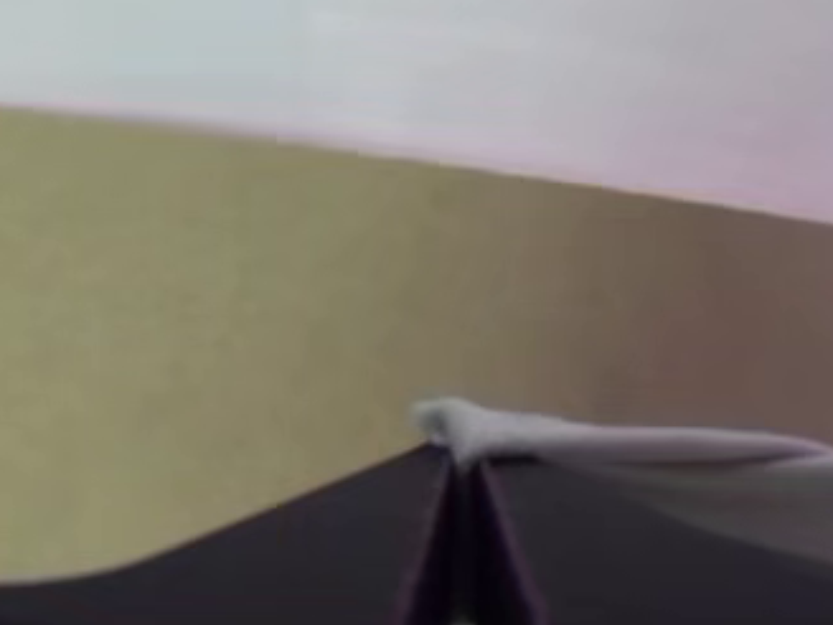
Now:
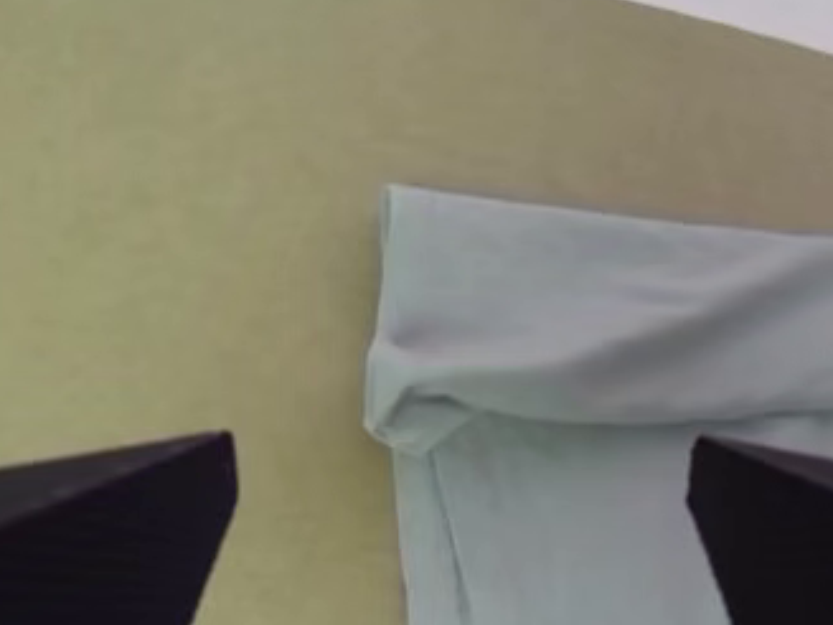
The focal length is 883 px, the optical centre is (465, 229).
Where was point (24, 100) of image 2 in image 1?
out of view
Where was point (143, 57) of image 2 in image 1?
[8, 481]
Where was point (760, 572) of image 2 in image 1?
on the gripper
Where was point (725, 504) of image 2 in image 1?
on the gripper
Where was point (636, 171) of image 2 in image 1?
out of view
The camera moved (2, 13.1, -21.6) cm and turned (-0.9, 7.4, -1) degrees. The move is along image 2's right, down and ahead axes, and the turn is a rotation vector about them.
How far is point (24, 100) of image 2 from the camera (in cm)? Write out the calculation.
In image 1: out of view, so can't triangulate
Depth by eye ≈ 34.5 cm
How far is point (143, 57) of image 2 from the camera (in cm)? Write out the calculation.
In image 1: (8, 481)
Lens distortion: too large to triangulate
Depth by eye ≈ 37.6 cm
